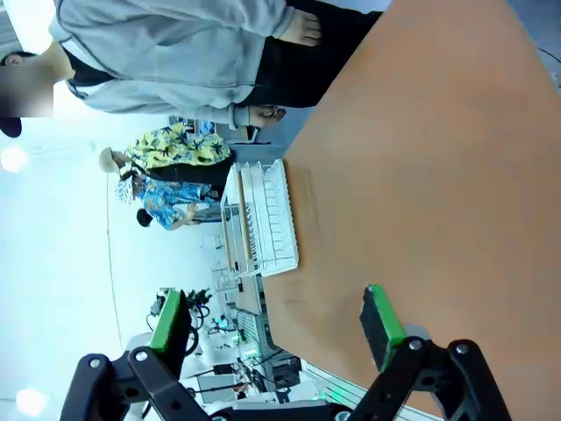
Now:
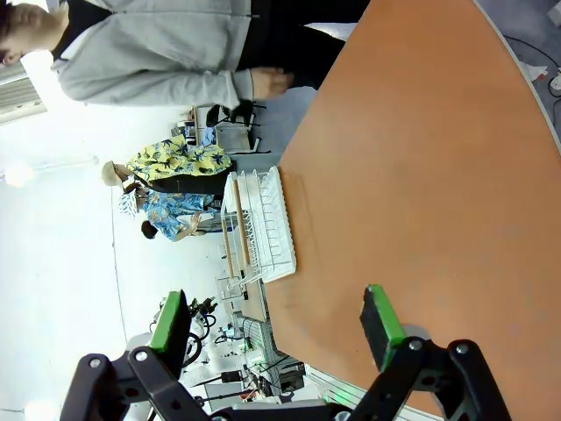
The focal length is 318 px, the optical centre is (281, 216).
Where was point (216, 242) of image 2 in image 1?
[210, 232]
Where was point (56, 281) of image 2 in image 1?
[49, 267]
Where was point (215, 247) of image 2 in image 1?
[209, 237]
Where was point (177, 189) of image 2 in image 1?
[174, 178]
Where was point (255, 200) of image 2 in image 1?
[258, 193]
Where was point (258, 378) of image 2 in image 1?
[251, 371]
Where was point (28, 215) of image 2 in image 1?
[23, 200]
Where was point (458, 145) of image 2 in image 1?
[482, 148]
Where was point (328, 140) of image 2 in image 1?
[339, 135]
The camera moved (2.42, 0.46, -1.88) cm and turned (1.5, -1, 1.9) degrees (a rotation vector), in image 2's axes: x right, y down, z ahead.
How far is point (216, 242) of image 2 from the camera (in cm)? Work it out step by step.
Same point in image 1: (210, 232)
Lens distortion: small
With the camera's turn undone = (210, 232) rotated by (-1.5, 1, -1.9) degrees = (216, 243)
Disparity in y = 243 - 242 = 1 px, too small to triangulate
Depth by eye ≈ 410.3 cm
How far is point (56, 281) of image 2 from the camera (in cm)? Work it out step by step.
Same point in image 1: (49, 267)
Lens distortion: too large to triangulate
Depth by eye ≈ 322.4 cm
